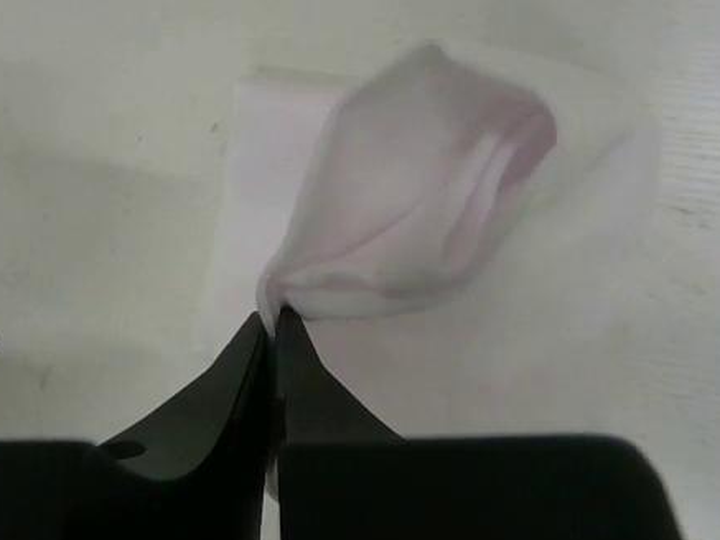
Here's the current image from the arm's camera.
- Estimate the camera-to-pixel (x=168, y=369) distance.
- 0.361 metres.
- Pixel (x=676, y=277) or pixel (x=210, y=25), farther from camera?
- Pixel (x=210, y=25).
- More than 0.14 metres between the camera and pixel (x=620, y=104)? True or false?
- True.
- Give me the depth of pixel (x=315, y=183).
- 0.297 metres.
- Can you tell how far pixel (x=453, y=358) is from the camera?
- 0.289 metres.
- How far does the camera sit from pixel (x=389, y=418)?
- 0.302 metres.
